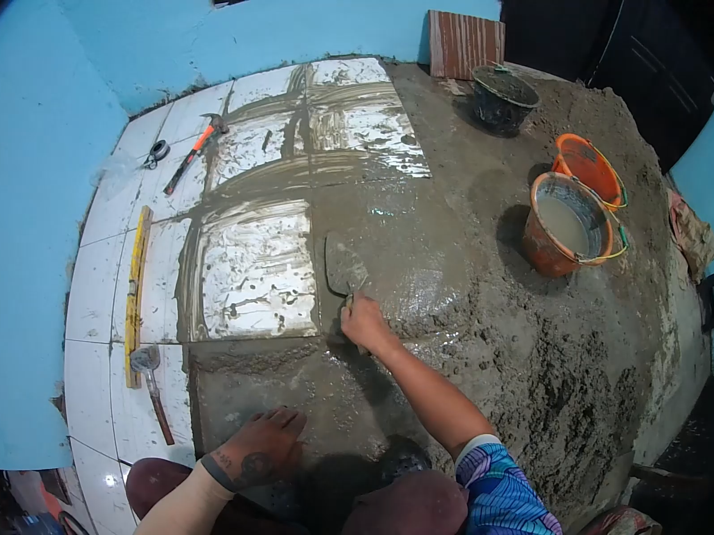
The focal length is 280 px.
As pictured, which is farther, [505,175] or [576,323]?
[505,175]

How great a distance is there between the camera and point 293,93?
3.052ft

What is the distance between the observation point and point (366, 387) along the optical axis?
0.596 metres

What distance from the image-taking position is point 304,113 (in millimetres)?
869

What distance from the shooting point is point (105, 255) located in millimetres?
704

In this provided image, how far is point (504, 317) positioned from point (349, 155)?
2.094 ft

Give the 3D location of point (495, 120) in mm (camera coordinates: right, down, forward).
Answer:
(517, -535, 814)

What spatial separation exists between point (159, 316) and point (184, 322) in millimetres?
99

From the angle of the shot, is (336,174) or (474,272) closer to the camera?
(474,272)

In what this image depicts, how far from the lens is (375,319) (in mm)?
485

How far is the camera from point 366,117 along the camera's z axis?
85.0 cm

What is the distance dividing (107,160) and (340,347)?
56.05 inches

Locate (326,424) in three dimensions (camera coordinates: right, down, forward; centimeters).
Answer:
(-6.5, 36.7, 56.7)

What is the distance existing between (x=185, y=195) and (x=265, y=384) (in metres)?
0.648

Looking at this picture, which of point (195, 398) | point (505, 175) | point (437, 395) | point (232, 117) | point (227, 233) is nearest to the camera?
point (437, 395)

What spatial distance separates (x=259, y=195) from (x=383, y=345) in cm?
55.8

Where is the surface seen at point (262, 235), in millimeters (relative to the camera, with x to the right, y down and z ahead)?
(-247, -85, 697)

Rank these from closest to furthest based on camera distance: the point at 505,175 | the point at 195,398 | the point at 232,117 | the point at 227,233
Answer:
the point at 195,398, the point at 227,233, the point at 505,175, the point at 232,117

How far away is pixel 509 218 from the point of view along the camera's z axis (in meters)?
0.749

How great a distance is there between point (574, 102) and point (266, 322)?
4.916 feet

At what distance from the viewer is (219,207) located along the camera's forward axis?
2.426 ft

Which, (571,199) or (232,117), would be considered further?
(232,117)

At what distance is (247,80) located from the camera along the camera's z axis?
1012mm
